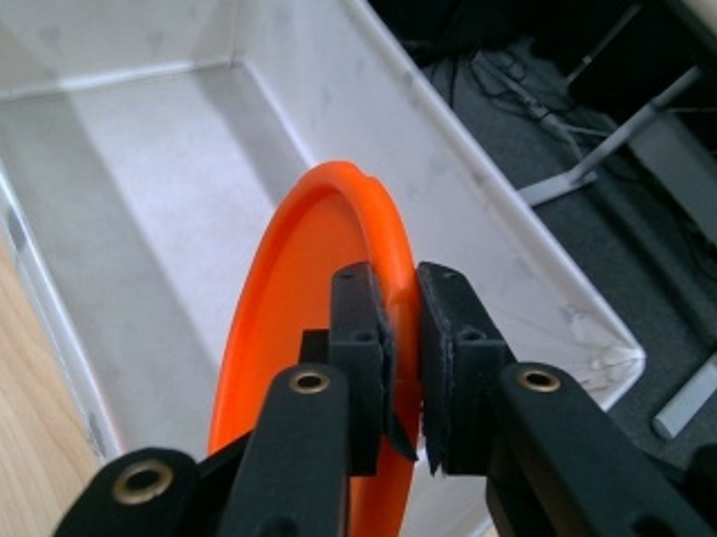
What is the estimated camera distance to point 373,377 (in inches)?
3.12

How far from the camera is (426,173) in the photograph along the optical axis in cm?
39.1

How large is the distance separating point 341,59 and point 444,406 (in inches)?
15.79

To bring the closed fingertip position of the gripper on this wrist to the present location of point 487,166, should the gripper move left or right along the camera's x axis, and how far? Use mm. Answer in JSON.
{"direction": "right", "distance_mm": 81}

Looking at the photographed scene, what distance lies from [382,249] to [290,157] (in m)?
0.413

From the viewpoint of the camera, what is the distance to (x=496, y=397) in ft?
0.242

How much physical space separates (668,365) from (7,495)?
1.674m

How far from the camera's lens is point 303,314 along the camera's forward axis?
0.686 ft

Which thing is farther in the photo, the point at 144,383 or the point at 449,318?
the point at 144,383

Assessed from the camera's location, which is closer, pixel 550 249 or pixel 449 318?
pixel 449 318

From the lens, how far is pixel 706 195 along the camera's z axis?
4.661 ft

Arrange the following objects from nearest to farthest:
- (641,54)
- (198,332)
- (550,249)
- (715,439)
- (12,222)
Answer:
(12,222)
(550,249)
(198,332)
(715,439)
(641,54)

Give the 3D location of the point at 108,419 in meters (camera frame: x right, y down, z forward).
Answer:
(-0.099, 0.060, 0.192)

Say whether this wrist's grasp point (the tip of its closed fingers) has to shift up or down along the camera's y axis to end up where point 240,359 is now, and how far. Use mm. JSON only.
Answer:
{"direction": "down", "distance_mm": 39}

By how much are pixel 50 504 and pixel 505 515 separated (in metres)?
0.357

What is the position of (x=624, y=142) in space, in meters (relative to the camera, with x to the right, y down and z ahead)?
(0.837, -0.399, 1.531)

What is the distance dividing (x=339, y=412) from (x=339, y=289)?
3.8cm

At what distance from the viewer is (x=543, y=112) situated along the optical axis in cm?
183.5

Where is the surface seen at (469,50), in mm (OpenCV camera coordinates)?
(425, -837, 1859)

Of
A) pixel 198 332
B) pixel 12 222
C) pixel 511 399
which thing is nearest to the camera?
pixel 511 399

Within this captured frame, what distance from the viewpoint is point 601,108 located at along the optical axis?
6.108 feet

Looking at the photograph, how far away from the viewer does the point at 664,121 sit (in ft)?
4.724

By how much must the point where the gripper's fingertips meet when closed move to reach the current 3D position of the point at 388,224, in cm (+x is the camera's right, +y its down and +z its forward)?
(0.0, -1.8, 1.5)

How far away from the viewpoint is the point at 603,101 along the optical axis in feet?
6.060

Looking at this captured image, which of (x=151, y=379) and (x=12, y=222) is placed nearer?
(x=12, y=222)

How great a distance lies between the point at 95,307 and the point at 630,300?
1.596 metres

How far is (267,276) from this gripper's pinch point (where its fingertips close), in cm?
13.2
